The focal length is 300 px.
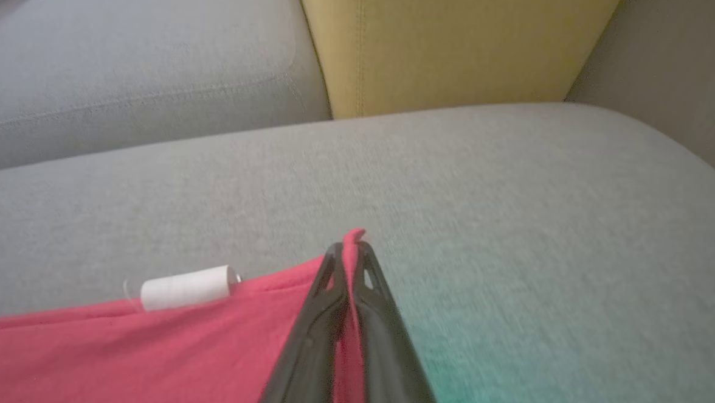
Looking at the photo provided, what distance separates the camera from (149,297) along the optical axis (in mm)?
126

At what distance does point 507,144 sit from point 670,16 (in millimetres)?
245

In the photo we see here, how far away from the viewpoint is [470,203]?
0.180 m

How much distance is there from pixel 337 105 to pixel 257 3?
230 mm

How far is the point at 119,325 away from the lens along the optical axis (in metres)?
0.123

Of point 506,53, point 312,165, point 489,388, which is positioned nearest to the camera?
point 489,388

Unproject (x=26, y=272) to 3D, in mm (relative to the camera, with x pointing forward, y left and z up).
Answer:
(139, 171, -36)

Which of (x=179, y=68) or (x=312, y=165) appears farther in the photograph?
(x=179, y=68)

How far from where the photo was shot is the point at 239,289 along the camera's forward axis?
0.439 ft

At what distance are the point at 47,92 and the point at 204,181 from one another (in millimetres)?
315

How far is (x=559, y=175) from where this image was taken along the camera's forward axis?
20.4 centimetres

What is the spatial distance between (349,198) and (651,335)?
6.23 inches

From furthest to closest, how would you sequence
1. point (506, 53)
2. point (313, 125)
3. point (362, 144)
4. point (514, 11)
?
point (506, 53) → point (514, 11) → point (313, 125) → point (362, 144)

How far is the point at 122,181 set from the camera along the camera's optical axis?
0.196 m

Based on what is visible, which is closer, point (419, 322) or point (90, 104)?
point (419, 322)

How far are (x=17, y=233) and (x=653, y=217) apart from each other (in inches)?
14.88

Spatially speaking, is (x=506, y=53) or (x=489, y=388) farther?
(x=506, y=53)

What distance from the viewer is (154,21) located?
0.403 metres

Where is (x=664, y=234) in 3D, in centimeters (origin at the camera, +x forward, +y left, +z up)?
(17.0, -17.7, -1.8)

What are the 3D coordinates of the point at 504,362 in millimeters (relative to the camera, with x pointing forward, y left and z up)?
(118, -60, -66)

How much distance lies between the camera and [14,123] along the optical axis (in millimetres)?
318

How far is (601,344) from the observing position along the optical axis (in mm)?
124
